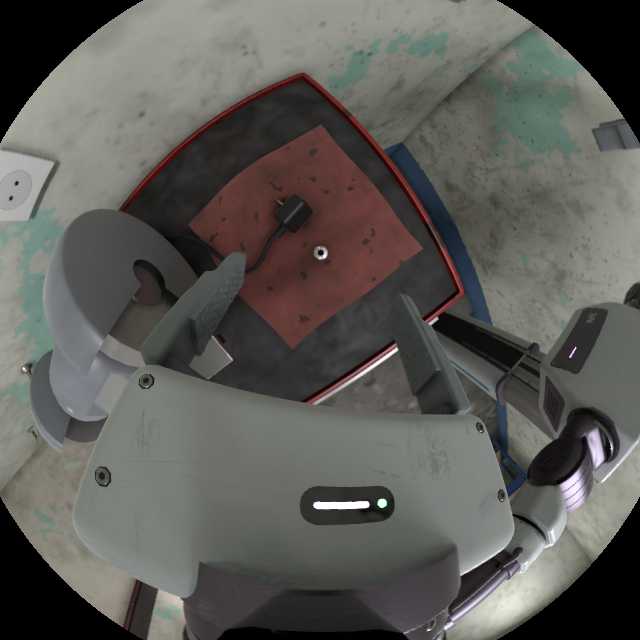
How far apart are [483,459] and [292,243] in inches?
11.19

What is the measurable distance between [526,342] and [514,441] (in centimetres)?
225.3

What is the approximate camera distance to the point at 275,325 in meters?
0.300

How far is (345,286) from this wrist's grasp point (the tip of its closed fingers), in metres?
0.156

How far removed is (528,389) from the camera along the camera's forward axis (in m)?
0.359

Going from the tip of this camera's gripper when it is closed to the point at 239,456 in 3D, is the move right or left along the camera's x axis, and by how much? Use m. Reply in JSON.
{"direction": "left", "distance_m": 0.016}

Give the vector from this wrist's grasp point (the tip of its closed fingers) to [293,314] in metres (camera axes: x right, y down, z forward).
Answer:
(-0.037, 0.014, 0.155)

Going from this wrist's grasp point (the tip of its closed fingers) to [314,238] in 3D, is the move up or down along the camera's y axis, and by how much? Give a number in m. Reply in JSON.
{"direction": "up", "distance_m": 0.085}

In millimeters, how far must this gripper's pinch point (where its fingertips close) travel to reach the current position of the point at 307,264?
149

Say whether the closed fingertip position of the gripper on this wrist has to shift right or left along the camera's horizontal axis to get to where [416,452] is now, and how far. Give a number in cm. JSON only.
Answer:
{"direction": "right", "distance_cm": 2.2}

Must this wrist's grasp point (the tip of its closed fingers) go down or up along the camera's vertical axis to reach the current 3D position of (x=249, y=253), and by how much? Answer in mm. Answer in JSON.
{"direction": "up", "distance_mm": 66}

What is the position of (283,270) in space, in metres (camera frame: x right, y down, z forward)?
(-0.048, -0.065, 0.283)

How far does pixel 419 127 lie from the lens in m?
0.687

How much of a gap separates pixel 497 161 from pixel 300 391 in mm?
1016

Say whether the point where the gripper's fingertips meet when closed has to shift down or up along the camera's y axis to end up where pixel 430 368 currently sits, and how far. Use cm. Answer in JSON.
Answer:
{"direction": "down", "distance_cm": 4.5}

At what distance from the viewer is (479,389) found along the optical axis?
1595 mm

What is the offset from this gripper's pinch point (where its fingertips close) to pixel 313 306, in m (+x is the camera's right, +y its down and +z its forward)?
(-0.010, 0.004, 0.154)

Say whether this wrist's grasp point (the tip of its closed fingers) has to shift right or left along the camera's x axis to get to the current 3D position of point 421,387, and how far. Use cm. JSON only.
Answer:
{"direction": "right", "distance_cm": 4.9}

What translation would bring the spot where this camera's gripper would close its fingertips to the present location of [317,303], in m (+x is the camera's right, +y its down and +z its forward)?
(-0.005, 0.000, 0.153)

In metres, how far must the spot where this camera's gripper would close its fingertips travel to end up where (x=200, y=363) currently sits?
0.156
